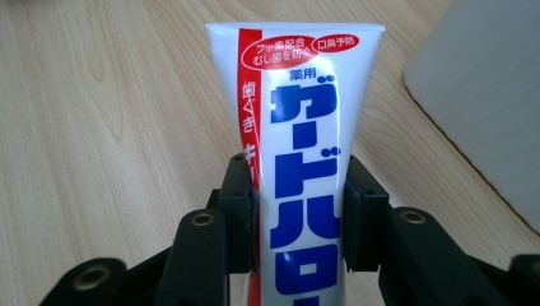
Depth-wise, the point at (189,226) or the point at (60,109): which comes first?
The point at (189,226)

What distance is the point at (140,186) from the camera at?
163 millimeters

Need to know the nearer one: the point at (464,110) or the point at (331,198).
The point at (331,198)

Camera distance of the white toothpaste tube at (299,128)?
75 millimeters

